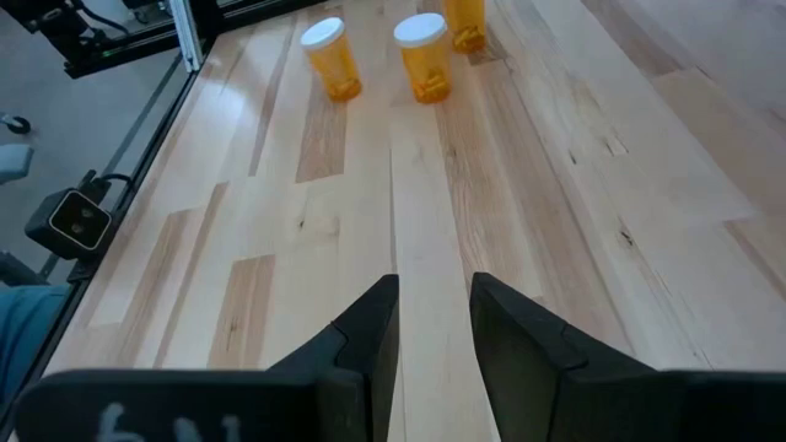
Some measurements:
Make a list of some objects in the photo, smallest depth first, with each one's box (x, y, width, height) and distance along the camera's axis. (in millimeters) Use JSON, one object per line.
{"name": "orange pill bottle", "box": [394, 14, 58, 90], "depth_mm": 329}
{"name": "black camera", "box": [25, 171, 88, 88], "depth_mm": 339}
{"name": "orange pill bottle", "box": [301, 17, 61, 85], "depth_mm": 370}

